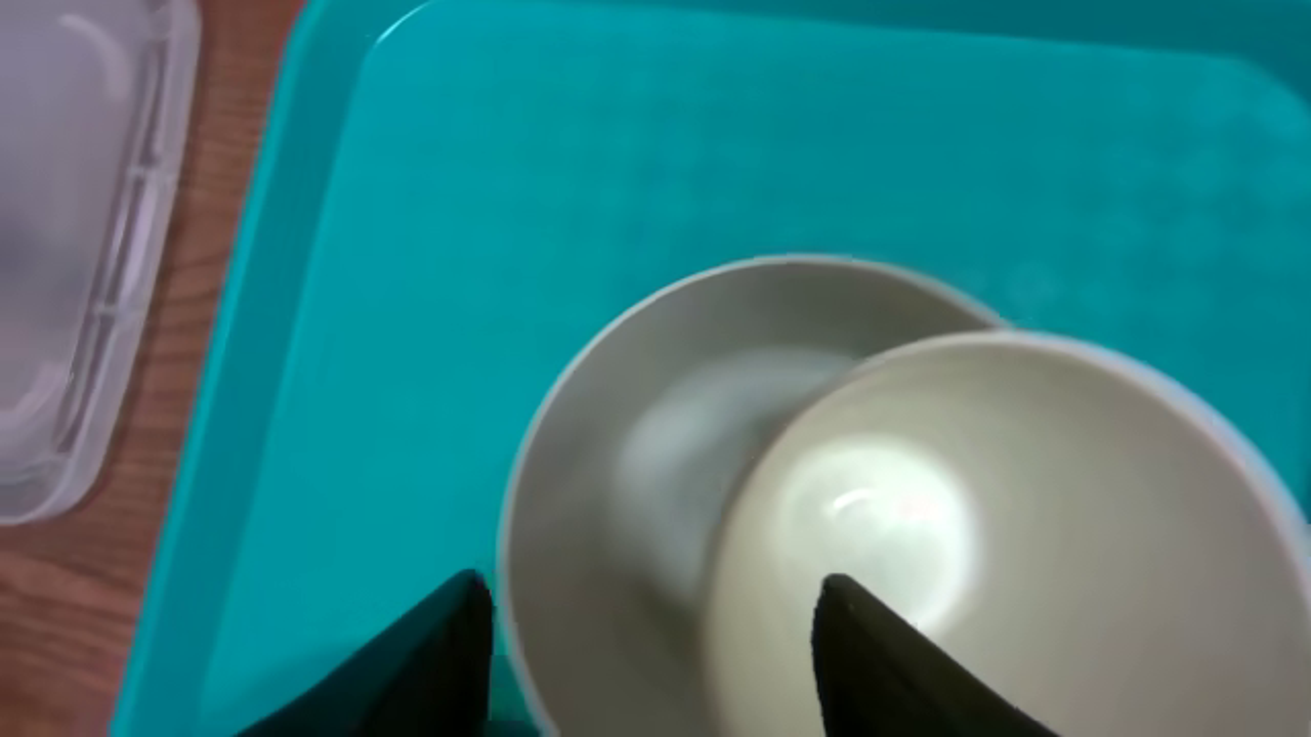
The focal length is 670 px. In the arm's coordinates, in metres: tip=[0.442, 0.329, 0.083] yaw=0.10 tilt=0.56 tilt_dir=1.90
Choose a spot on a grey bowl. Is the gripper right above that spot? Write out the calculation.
Grey bowl: pixel (617, 471)
Going straight down, the gripper lands at: (692, 537)
Gap right in the picture ≈ -0.017 m
Gap up in the picture ≈ 0.017 m
Picture right, in the arm's axes = (cos(yaw), sin(yaw)) = (cos(0.10), sin(0.10)) = (0.995, 0.100)
Picture up, in the arm's axes = (-sin(yaw), cos(yaw)) = (-0.100, 0.995)
Move = gap right * picture right + gap up * picture up = -0.017 * (0.995, 0.100) + 0.017 * (-0.100, 0.995) = (-0.019, 0.015) m
New position = tip + move = (0.442, 0.329) + (-0.019, 0.015) = (0.423, 0.344) m
Length of the move = sqrt((-0.019)^2 + 0.015^2) = 0.024 m
Lined up (within 0.02 m)? 0.024 >= 0.02, so no
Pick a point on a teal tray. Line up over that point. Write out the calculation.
Teal tray: pixel (412, 246)
Going straight down, the gripper lands at: (692, 537)
Gap right in the picture ≈ -0.085 m
Gap up in the picture ≈ 0.083 m
Picture right, in the arm's axes = (cos(yaw), sin(yaw)) = (cos(0.10), sin(0.10)) = (0.995, 0.100)
Picture up, in the arm's axes = (-sin(yaw), cos(yaw)) = (-0.100, 0.995)
Move = gap right * picture right + gap up * picture up = -0.085 * (0.995, 0.100) + 0.083 * (-0.100, 0.995) = (-0.093, 0.074) m
New position = tip + move = (0.442, 0.329) + (-0.093, 0.074) = (0.349, 0.403) m
Length of the move = sqrt((-0.093)^2 + 0.074^2) = 0.119 m
Lined up before the move (within 0.02 m)? 0.119 >= 0.02, so no
